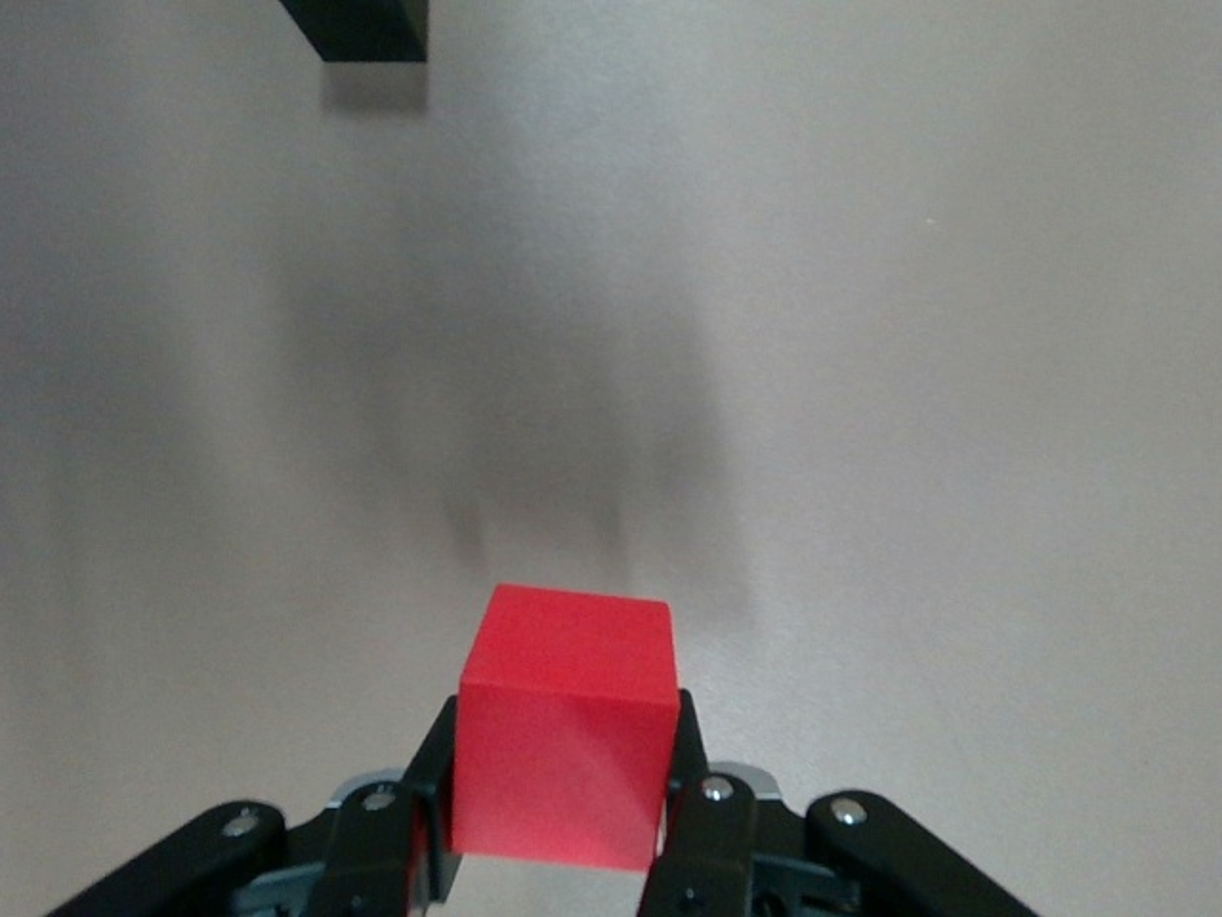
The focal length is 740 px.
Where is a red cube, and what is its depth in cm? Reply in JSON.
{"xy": [569, 682], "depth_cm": 12.1}
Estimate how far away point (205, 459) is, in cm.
23.3
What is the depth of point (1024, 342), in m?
0.229
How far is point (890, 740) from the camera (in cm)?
22.6
